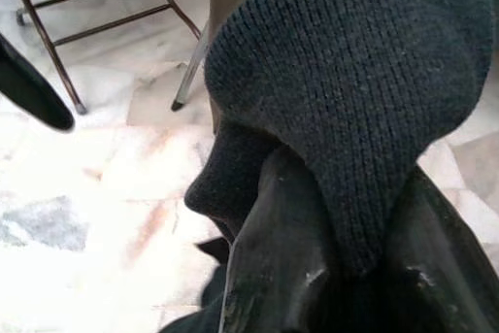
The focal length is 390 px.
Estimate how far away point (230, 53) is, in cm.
7.1
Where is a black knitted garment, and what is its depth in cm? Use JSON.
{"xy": [354, 62], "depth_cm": 6.1}
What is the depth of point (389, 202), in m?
0.06
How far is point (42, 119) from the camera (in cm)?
25.0
